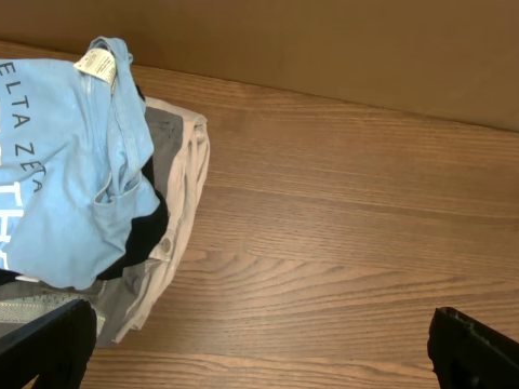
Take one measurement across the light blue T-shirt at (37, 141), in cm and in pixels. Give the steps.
True span ≈ 18.7 cm
Endpoints: (37, 59), (37, 277)
Apparent span = 277 − 59 = 218 px
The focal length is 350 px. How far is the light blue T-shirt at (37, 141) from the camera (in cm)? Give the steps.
Distance = focal length × true span / apparent span = 350 × 18.7 / 218 = 30.0 cm
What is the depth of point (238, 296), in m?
0.44
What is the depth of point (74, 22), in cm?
42.7
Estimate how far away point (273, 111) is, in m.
0.52
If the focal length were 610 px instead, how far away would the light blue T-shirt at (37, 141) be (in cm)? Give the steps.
Distance = focal length × true span / apparent span = 610 × 18.7 / 218 = 52.3 cm
